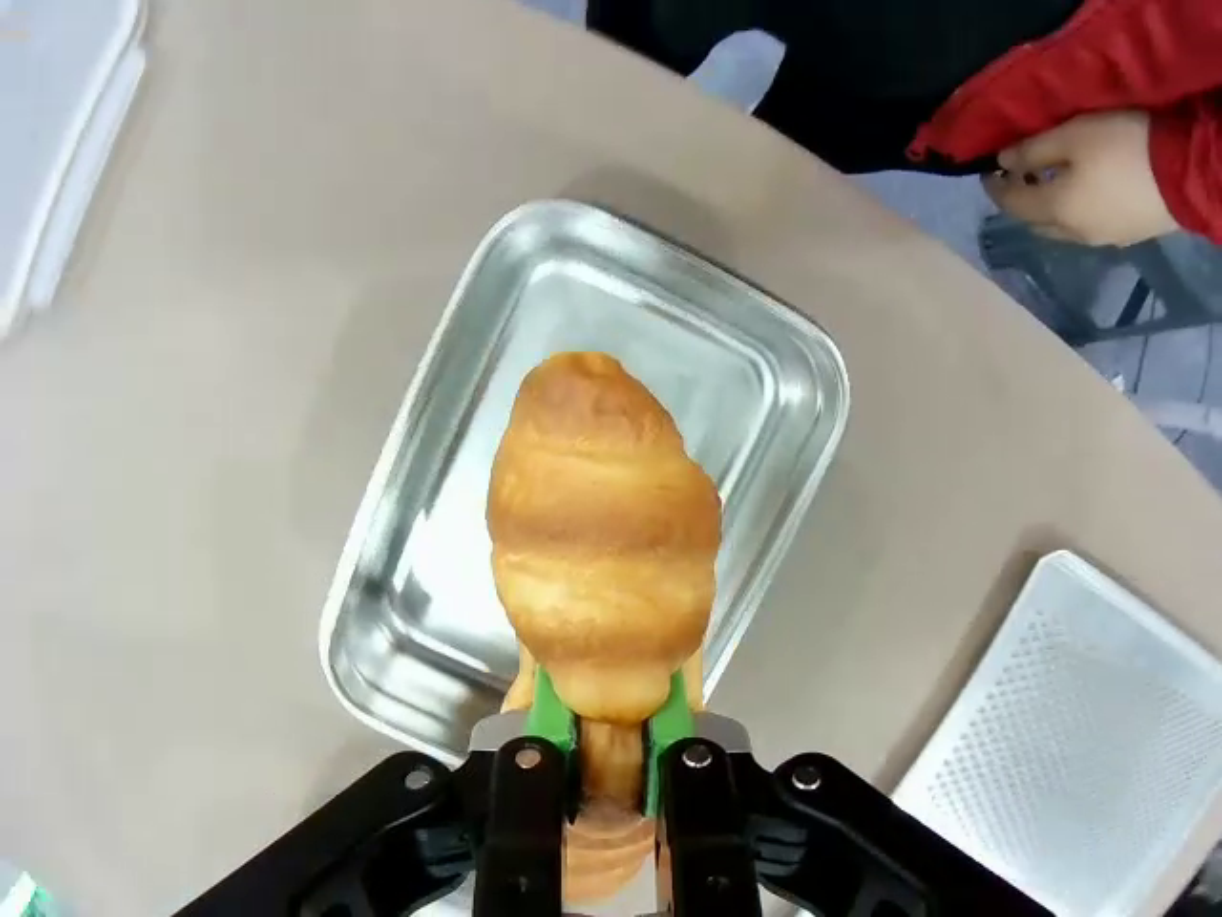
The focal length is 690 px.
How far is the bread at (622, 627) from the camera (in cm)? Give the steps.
Real span ≈ 3.4 cm
Opposite edges: (514, 627), (705, 627)
Span in the image = 705 − 514 = 191 px
Distance = focal length × real span / span in the image = 690 × 3.4 / 191 = 12.3 cm
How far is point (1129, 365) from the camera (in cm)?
118.3
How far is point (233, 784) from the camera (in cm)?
28.5
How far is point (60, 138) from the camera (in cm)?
21.6
